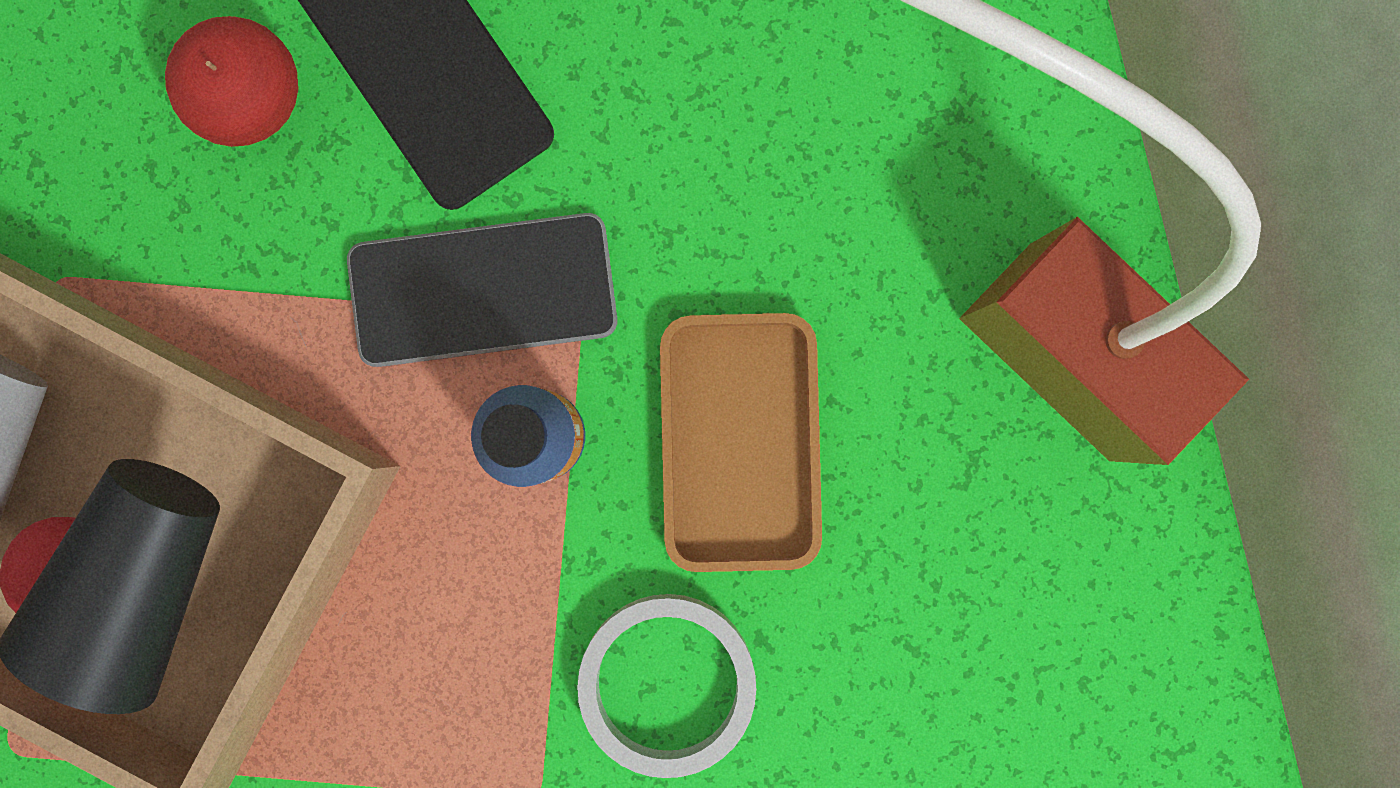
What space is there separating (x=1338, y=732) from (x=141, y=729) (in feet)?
2.296

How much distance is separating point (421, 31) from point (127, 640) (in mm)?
358

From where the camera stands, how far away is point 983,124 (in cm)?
87.0

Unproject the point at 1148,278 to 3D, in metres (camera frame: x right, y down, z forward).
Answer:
(0.248, -0.064, 0.868)

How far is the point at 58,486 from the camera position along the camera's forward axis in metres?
0.859

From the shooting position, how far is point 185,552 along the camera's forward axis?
74.7cm

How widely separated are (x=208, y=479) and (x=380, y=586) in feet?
0.364

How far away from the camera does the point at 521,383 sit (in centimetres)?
86.4

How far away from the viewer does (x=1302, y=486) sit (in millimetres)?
918

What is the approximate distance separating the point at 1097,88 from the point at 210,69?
496mm

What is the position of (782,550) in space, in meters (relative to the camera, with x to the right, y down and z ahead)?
(0.045, 0.086, 0.860)

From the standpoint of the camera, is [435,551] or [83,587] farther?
[435,551]

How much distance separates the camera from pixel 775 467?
2.827ft

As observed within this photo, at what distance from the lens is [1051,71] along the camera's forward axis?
0.489 metres

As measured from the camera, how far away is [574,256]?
857mm

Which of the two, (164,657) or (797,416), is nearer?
(164,657)

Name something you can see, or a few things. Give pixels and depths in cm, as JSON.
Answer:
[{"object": "tray", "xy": [740, 442], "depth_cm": 86.2}, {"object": "cup", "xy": [114, 591], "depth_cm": 73.4}]
